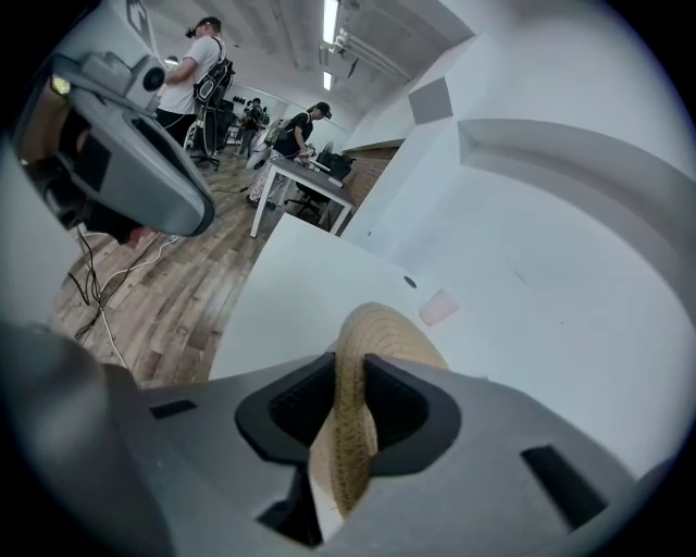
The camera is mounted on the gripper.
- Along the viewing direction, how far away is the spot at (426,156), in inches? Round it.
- roughly 25 in
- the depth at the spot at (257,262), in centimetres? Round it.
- roughly 27 cm
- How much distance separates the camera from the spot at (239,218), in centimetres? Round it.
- roughly 157 cm
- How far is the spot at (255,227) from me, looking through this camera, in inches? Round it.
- roughly 56 in
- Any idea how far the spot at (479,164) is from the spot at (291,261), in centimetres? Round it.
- roughly 88 cm
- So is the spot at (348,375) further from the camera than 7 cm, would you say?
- yes
